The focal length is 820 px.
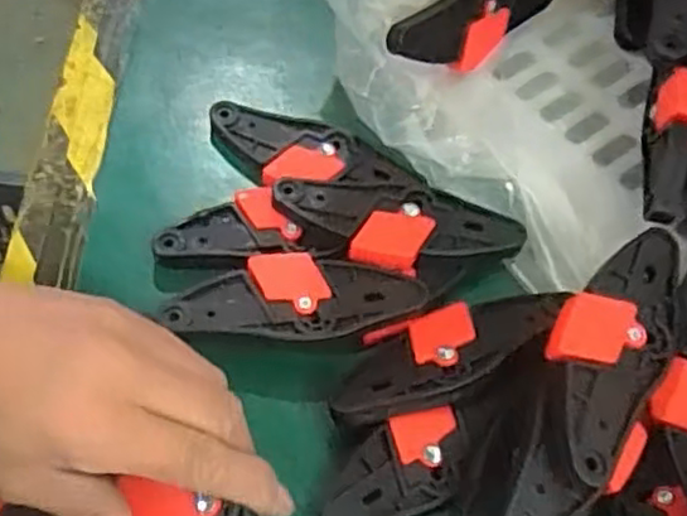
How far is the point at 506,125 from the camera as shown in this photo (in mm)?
454

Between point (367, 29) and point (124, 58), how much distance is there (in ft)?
0.487

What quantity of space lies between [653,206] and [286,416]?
0.670 ft

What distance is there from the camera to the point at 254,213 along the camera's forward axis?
424 mm

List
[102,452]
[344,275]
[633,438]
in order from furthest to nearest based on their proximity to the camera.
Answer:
[344,275], [633,438], [102,452]

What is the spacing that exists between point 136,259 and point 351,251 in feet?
0.376

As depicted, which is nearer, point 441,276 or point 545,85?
point 441,276

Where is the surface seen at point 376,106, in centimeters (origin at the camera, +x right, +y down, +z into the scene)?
(1.7, -8.2, 44.6)

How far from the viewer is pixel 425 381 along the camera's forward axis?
1.235ft

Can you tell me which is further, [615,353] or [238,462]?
[615,353]

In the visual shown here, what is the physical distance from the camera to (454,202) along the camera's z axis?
428mm

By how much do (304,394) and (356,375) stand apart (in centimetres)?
2.6

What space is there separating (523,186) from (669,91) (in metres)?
0.085

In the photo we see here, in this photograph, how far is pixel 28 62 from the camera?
1.447 metres

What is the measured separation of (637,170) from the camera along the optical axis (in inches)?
17.82

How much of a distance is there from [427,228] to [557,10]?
0.578 ft

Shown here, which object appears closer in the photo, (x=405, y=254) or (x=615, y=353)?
(x=615, y=353)

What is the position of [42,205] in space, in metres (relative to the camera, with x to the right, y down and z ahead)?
(-0.164, -0.029, 0.433)

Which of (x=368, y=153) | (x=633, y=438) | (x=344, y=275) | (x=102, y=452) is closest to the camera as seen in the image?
(x=102, y=452)

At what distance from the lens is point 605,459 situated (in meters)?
0.333

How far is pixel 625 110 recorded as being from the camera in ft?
1.556

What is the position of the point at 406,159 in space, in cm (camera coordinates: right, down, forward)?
(3.4, -5.4, 45.4)

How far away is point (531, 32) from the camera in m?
0.486
